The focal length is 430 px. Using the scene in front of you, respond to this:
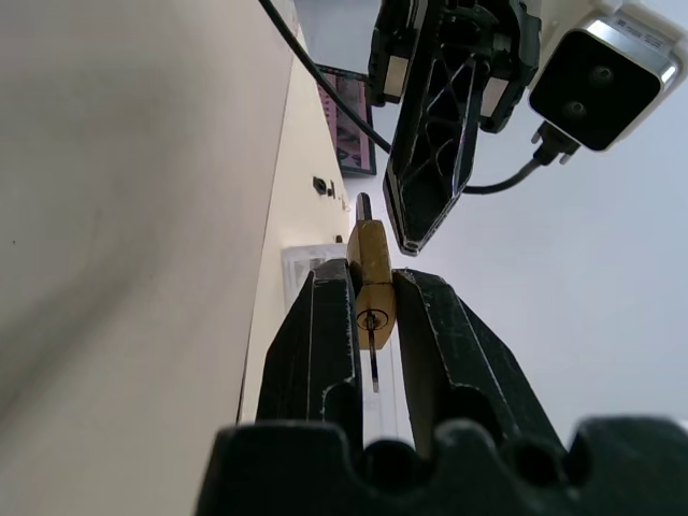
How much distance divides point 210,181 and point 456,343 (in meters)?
0.272

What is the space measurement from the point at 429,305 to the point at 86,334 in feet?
0.541

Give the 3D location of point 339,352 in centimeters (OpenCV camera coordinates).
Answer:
(0.0, 1.4, 6.4)

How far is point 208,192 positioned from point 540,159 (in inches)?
8.38

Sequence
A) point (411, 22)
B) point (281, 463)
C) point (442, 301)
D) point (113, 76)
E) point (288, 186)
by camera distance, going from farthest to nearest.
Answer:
point (288, 186) > point (113, 76) > point (411, 22) > point (442, 301) > point (281, 463)

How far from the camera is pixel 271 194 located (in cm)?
43.6

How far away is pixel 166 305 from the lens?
23.5cm

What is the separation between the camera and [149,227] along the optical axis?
0.749 feet

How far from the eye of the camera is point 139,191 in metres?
0.224

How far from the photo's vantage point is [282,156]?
1.576 feet

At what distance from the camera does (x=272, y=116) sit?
472 millimetres

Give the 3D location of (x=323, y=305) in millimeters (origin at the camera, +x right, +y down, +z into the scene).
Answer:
(-3, 8, 75)

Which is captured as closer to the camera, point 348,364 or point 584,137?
point 348,364

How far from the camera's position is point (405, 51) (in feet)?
0.487

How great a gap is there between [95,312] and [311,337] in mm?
158

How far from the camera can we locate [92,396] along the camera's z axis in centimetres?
18.2

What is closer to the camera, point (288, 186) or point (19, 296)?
point (19, 296)

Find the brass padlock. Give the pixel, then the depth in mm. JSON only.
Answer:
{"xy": [372, 283], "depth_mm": 97}
